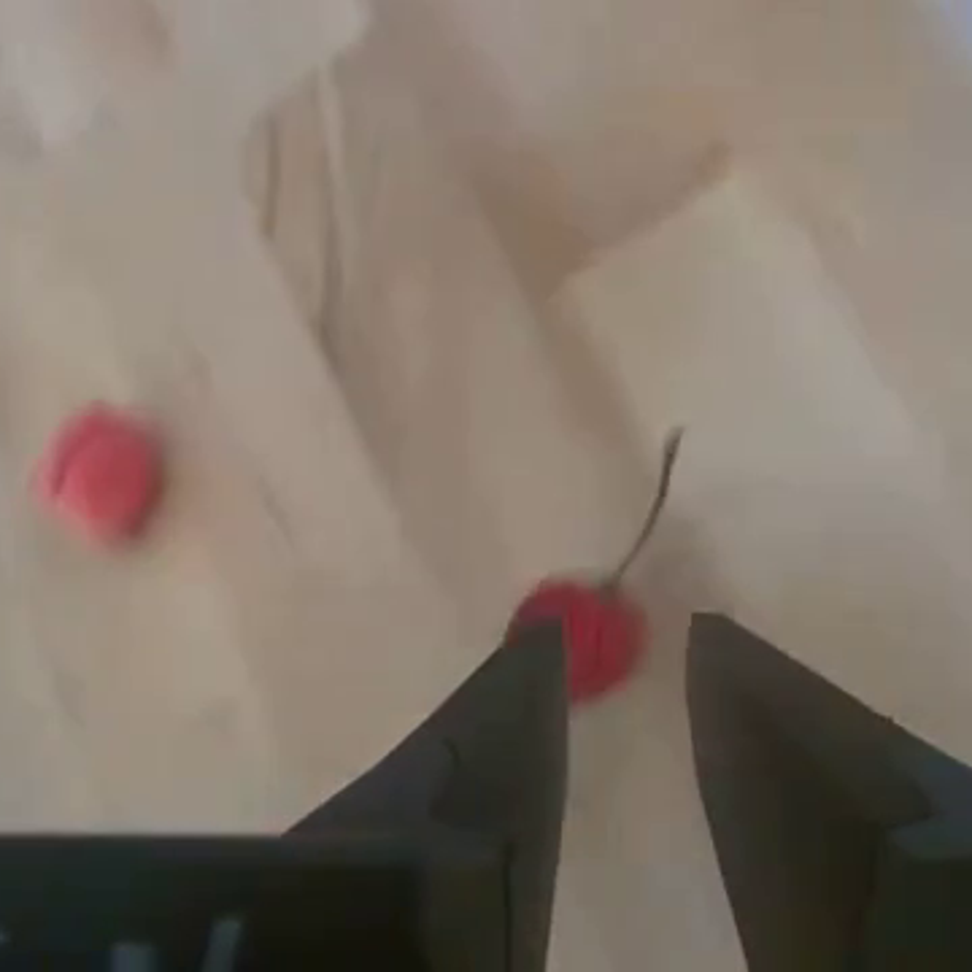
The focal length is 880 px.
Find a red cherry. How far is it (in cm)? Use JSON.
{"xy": [600, 619], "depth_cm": 15.4}
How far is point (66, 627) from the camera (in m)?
0.208
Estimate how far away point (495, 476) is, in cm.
17.4
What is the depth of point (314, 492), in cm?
18.8
